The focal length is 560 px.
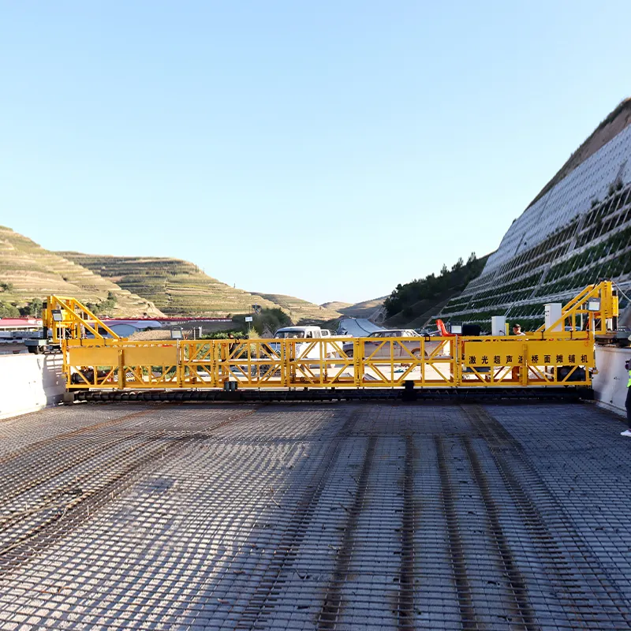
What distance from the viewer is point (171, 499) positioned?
572cm

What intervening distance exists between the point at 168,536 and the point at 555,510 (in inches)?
139

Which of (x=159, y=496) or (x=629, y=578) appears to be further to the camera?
(x=159, y=496)

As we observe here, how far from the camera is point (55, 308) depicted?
44.8ft

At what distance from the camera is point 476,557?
14.1 feet

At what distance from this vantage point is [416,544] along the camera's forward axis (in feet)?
14.8

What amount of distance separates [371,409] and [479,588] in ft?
25.2

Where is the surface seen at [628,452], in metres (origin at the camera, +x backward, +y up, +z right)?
(-7.23, -1.77, 4.04)

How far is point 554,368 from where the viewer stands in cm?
1296

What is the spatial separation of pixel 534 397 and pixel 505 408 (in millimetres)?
1374

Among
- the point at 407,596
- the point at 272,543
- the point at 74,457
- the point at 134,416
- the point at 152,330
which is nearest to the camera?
the point at 407,596

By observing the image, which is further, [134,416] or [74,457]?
[134,416]

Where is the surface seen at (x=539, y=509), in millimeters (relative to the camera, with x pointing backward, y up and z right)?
(-5285, -1825, 2108)

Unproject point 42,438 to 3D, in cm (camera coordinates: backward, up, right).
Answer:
(-874, -192, -426)

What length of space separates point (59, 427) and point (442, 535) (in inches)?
296

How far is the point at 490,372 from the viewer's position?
43.2 ft

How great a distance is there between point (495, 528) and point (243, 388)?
10.1 metres

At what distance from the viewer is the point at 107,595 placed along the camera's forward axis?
3.82 m

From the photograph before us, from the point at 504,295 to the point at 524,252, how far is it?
21.0 feet

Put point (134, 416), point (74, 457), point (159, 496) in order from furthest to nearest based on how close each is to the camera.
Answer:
1. point (134, 416)
2. point (74, 457)
3. point (159, 496)

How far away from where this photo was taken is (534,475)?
20.9 feet

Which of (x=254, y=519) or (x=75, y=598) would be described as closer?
(x=75, y=598)

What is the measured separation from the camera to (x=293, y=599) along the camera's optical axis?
146 inches
